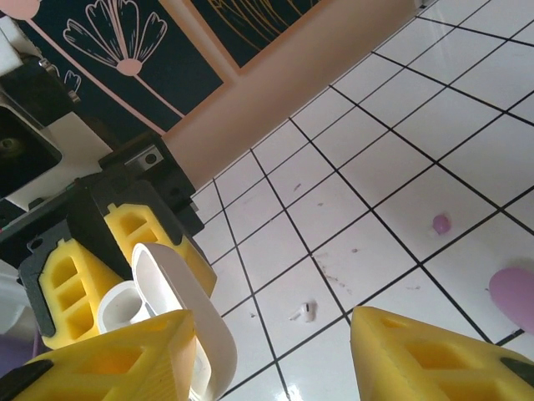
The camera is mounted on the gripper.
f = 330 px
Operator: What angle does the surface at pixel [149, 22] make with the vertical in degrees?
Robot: about 0 deg
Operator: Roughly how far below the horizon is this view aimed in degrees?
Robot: about 40 deg
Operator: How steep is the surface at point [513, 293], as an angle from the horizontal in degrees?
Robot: about 3 deg
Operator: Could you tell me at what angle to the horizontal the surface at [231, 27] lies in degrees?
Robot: about 89 deg
